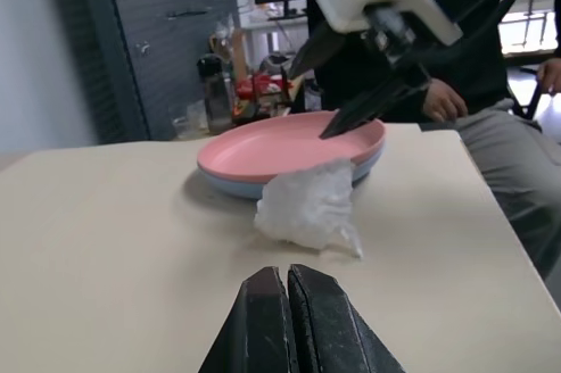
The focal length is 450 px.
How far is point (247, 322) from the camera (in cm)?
7.2
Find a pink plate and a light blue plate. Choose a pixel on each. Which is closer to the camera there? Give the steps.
Pink plate: pixel (260, 150), depth: about 52.5 cm
Light blue plate: pixel (247, 190), depth: about 41.1 cm
Compare the depths: 41.1 < 52.5
Closer to the camera: light blue plate
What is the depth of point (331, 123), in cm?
34.6
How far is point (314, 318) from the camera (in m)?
0.07
